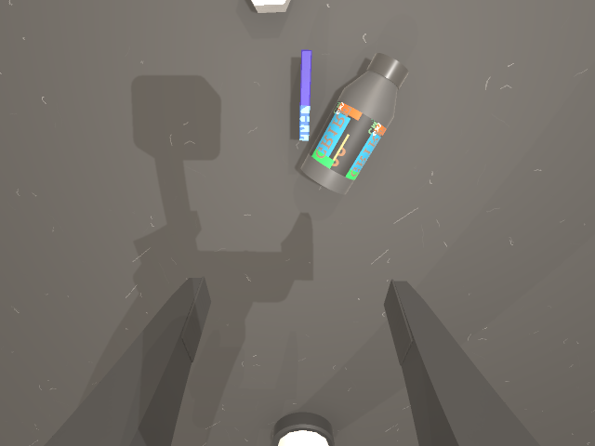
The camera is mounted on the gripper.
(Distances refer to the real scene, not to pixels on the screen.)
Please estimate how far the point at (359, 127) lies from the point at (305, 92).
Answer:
Approximately 1.9 inches.
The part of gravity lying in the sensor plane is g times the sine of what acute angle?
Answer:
Approximately 22 degrees.
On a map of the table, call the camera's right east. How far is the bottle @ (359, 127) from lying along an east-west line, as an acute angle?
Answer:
Approximately 62 degrees.
